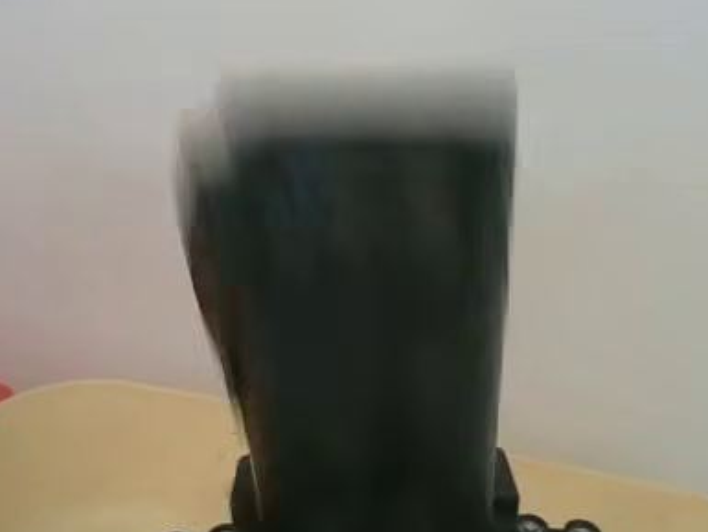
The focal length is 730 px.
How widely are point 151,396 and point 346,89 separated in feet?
0.57

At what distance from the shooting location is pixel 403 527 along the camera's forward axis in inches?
4.73

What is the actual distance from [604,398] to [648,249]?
0.08 m

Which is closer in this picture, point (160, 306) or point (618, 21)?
point (618, 21)

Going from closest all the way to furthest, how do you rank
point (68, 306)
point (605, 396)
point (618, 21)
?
point (618, 21)
point (605, 396)
point (68, 306)

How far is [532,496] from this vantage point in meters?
0.34

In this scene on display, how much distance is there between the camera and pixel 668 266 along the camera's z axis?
0.35 m

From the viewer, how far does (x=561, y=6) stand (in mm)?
321

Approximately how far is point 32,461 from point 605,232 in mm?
295

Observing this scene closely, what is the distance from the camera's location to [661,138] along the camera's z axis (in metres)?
0.33

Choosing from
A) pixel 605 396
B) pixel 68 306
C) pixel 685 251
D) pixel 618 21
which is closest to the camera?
pixel 618 21

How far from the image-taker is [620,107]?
0.33m

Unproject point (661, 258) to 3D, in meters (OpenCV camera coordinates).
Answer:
(0.147, -0.003, 0.350)

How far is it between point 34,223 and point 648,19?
326 mm

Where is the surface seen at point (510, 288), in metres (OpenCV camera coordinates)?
(0.079, 0.012, 0.368)

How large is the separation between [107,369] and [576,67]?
30.5cm

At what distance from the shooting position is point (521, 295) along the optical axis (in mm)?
368

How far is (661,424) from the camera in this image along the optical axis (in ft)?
1.24

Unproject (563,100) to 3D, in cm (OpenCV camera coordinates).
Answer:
(9.4, -7.4, 33.4)

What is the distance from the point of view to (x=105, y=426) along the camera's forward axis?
0.35 metres

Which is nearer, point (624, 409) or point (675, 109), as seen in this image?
point (675, 109)

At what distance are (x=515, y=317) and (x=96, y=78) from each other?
0.800 feet

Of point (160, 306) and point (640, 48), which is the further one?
point (160, 306)
